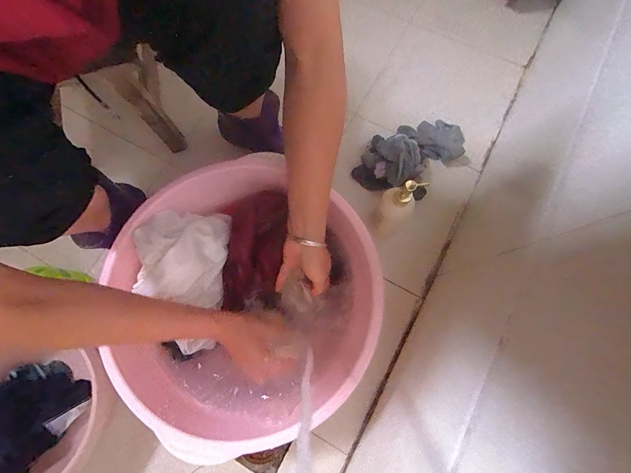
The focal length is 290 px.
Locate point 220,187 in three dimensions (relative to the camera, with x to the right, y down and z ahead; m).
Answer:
(-0.156, -0.081, 0.481)

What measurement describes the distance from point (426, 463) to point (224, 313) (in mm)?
289

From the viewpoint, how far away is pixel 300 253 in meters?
0.42

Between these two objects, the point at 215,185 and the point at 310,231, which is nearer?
the point at 310,231

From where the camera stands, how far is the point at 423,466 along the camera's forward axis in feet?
0.96

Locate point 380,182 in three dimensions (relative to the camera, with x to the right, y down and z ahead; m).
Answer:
(0.131, -0.109, 0.590)

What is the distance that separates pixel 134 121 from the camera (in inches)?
22.89

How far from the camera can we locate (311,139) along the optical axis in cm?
34.4

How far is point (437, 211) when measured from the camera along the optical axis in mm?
603

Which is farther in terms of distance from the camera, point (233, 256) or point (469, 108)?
point (469, 108)

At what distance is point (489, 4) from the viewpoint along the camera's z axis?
28.22 inches

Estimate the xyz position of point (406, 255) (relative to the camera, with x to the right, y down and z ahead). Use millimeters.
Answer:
(186, 39, 602)

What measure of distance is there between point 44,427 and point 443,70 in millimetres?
1133

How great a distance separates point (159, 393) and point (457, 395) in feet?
1.26

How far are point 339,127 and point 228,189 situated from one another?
0.23 metres

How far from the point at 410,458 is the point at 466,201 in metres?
0.46

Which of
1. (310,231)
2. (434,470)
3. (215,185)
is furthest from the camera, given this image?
(215,185)

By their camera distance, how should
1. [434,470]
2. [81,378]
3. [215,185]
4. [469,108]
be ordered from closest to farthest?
1. [434,470]
2. [215,185]
3. [81,378]
4. [469,108]

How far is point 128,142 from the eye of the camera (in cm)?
57.7

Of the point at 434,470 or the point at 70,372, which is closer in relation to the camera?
the point at 434,470

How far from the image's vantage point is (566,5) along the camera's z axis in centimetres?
66.3

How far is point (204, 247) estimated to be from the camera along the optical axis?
0.46 meters

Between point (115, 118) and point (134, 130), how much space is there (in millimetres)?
36
